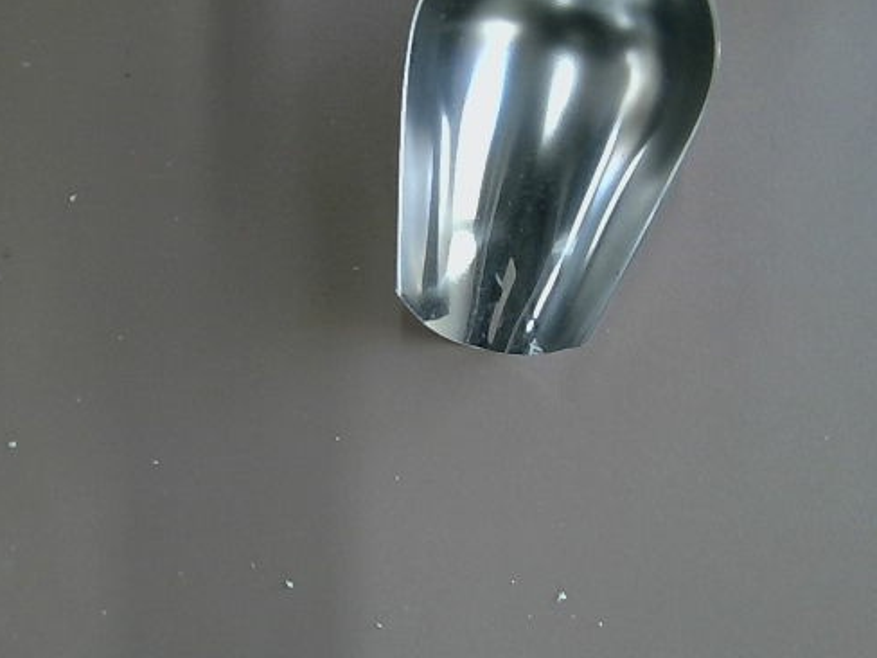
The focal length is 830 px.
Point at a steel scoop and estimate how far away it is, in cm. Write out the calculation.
Location: (563, 51)
Edge pixels: (403, 129), (687, 144)
Apparent span = sqrt((687 - 403)^2 + (144 - 129)^2) = 284 px
Actual span ≈ 9.3 cm
Distance from the camera = focal length * actual span / apparent span = 830 * 9.3 / 284 = 27.2 cm
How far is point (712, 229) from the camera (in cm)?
30.2
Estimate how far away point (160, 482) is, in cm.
31.5
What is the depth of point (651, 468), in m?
0.31
